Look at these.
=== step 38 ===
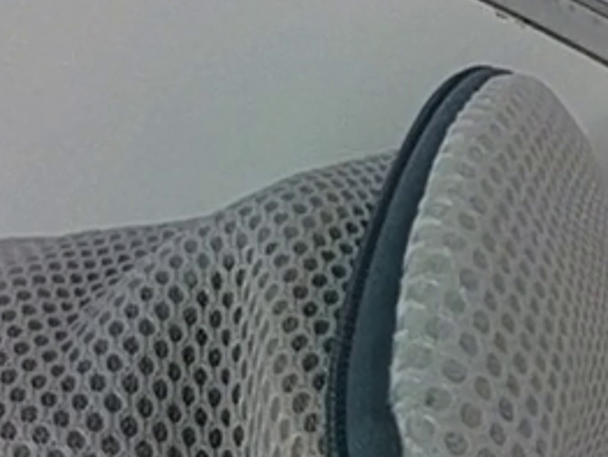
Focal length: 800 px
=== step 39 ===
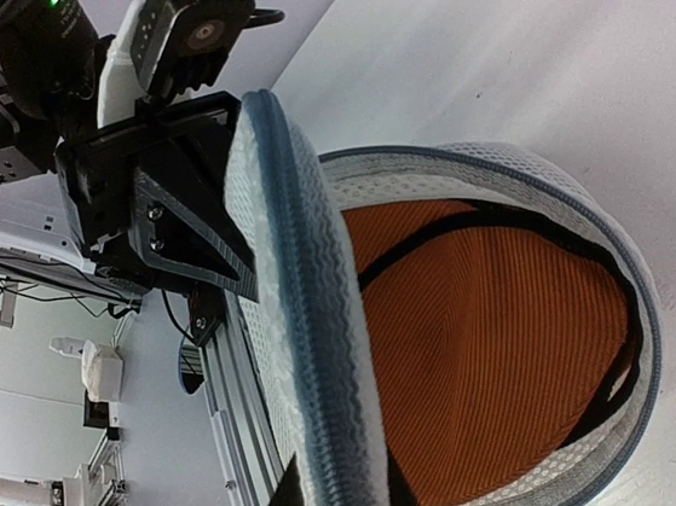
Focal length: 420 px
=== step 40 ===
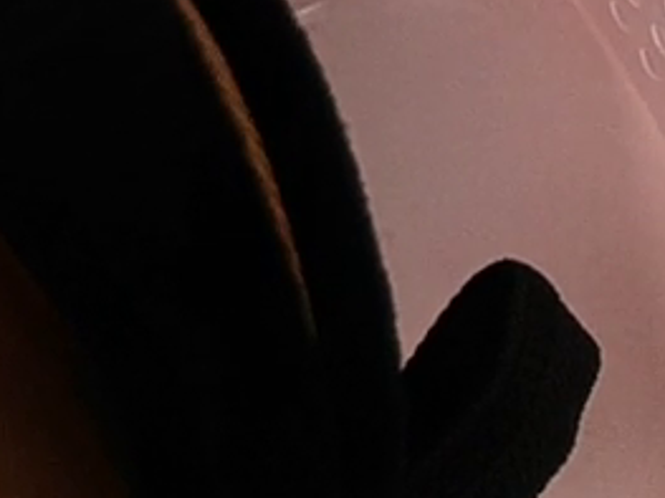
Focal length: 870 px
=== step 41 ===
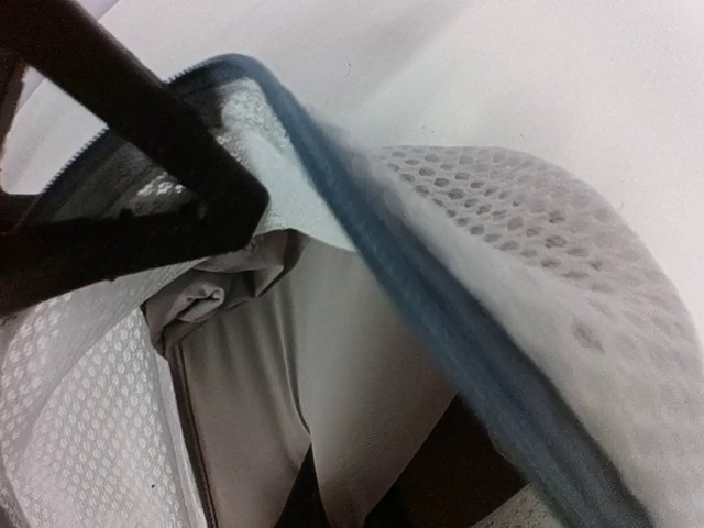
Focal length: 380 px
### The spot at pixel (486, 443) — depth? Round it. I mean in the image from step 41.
That's 13 cm.

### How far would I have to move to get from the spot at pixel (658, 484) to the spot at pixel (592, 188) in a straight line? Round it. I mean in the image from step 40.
It's about 8 cm.

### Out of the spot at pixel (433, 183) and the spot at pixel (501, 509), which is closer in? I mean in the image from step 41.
The spot at pixel (501, 509), by the look of it.

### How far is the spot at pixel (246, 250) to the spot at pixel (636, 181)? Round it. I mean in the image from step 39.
Just about 20 cm.

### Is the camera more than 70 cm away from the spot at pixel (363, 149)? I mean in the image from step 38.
No.

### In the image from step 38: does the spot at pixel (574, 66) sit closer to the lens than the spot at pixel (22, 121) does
Yes.

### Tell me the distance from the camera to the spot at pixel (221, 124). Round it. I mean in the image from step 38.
The camera is 31 cm from the spot at pixel (221, 124).

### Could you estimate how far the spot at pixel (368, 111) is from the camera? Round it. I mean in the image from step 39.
Maybe 38 cm.

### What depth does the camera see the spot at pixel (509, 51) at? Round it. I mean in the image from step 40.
24 cm.

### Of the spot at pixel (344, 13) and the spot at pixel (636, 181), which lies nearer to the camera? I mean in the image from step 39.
The spot at pixel (636, 181) is closer to the camera.

